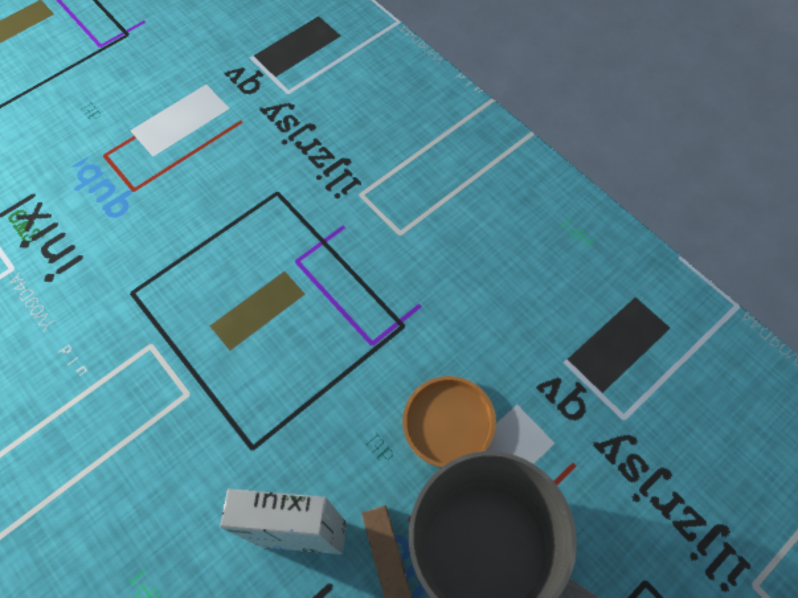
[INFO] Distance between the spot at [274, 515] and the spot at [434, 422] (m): 0.13
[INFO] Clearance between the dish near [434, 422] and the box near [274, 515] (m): 0.06
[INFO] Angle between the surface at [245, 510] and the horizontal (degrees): 0
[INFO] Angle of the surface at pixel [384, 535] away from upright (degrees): 89
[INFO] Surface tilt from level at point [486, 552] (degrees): 0
